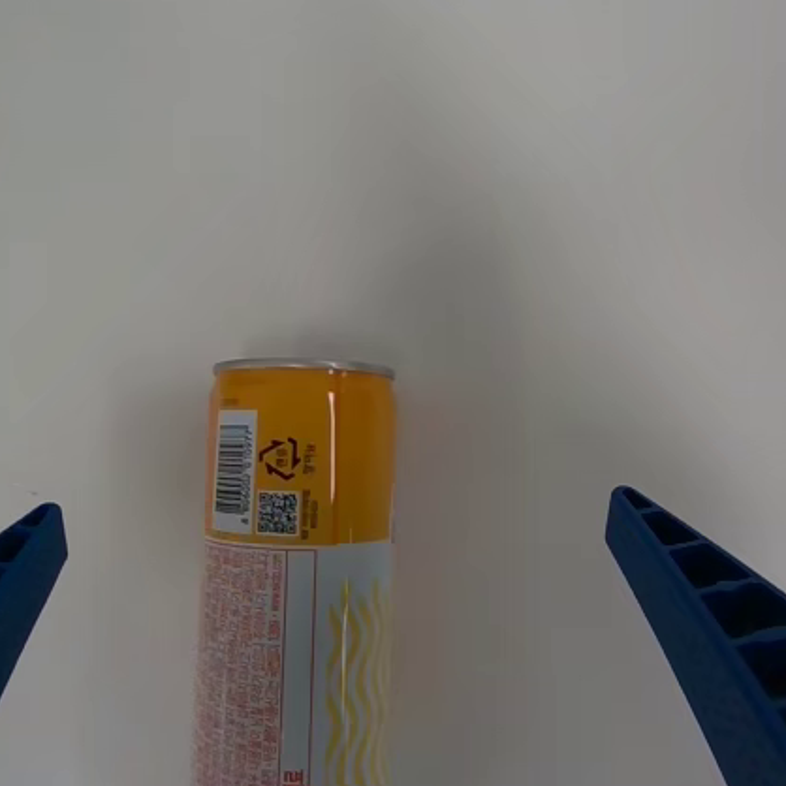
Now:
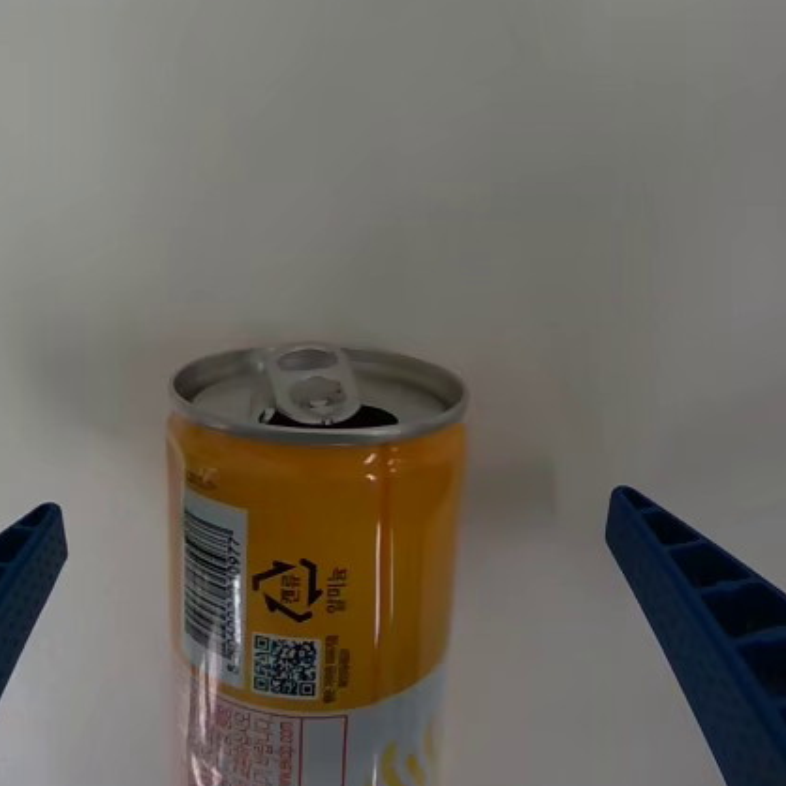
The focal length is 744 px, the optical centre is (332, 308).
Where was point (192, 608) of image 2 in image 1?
[221, 490]
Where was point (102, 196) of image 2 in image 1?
[175, 294]
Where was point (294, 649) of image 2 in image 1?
[283, 499]
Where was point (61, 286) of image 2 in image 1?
[142, 353]
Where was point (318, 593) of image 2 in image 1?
[298, 460]
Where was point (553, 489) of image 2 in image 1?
[467, 466]
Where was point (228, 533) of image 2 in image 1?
[245, 427]
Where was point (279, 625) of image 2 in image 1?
[274, 483]
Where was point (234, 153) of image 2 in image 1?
[258, 263]
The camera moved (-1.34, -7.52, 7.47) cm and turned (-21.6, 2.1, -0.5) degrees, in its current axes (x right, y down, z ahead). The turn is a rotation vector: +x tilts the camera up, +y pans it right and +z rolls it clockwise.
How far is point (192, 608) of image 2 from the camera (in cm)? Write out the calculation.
Match in image 1: (221, 490)
Lens distortion: small
Without the rotation = (221, 490) rotated by (21.6, -2.1, 0.5) degrees = (195, 204)
Parallax in y = 204 - 608 = -404 px
Pixels from centre = 204 - 308 = -104 px
Depth = (focal length × move down - pixels from centre × move ahead) / parallax = (744 × (-7.52) - (-104) × 7.47) / (-404) = (-5594.88 - (-776.88)) / (-404) = -4818 / (-404) = 11.9 cm
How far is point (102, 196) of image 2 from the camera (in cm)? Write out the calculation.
Match in image 1: (175, 294)
Lens distortion: small
Without the rotation = (175, 294) rotated by (21.6, -2.1, 0.5) degrees = (133, -6)
Parallax in y = -6 - 196 = -202 px
Pixels from centre = -6 - 308 = -314 px
Depth = (focal length × move down - pixels from centre × move ahead) / parallax = (744 × (-7.52) - (-314) × 7.47) / (-202) = (-5594.88 - (-2345.58)) / (-202) = -3249.3 / (-202) = 16.1 cm
